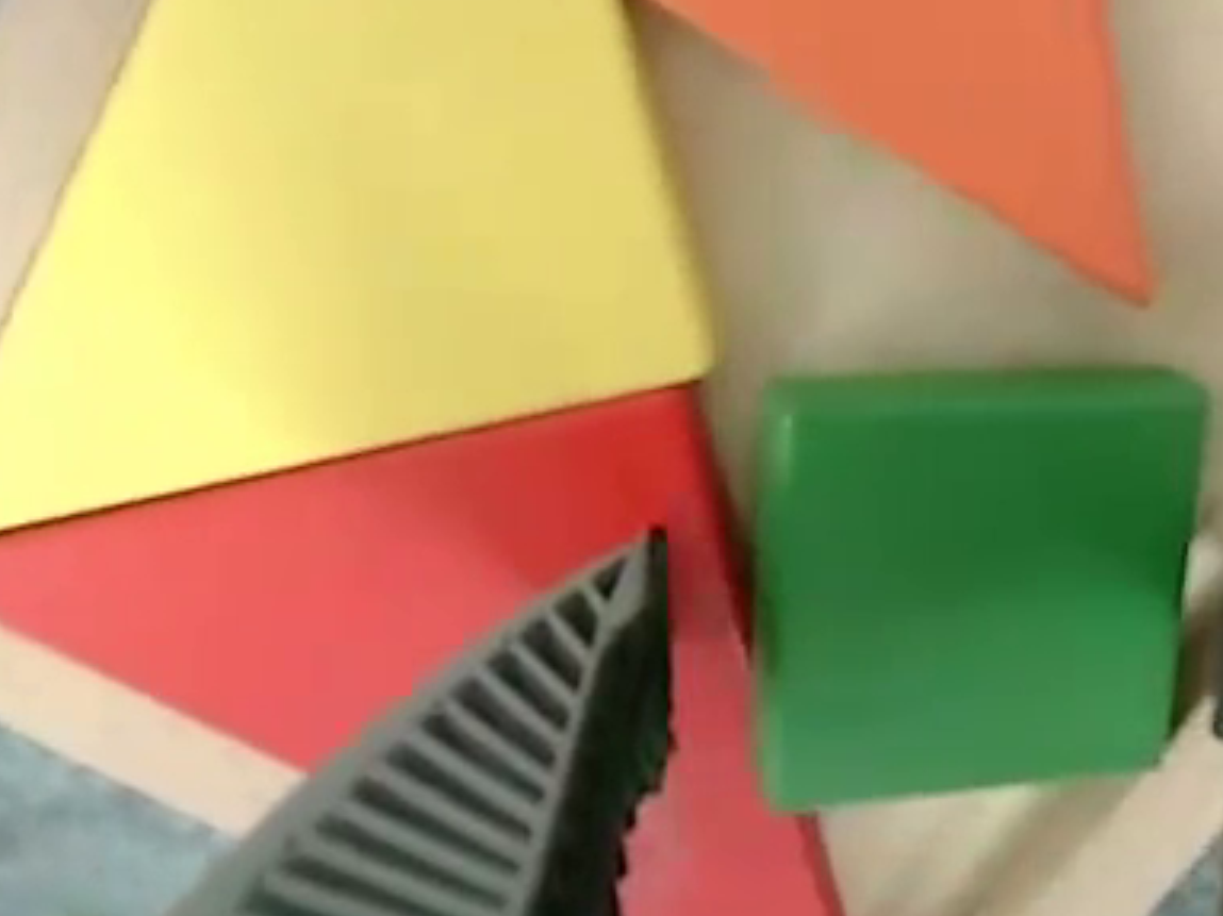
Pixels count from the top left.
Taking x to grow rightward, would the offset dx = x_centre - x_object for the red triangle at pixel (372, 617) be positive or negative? positive
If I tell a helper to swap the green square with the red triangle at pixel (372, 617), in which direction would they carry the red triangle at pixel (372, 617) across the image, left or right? right
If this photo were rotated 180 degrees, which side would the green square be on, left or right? left
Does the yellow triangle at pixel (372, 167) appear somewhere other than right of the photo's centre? yes
